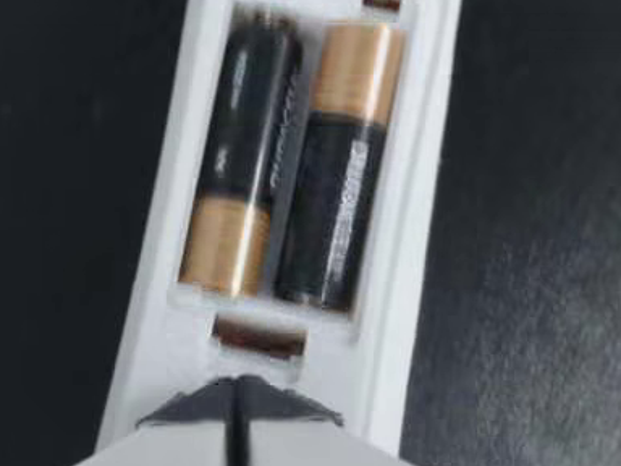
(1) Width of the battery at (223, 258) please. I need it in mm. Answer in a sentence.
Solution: Measured across, the battery at (223, 258) comes to 14 mm.
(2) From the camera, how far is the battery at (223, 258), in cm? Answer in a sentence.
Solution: Measured from the camera, the battery at (223, 258) is 19.1 cm away.
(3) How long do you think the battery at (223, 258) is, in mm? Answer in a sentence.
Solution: The longest visible dimension of the battery at (223, 258) is 52 mm.
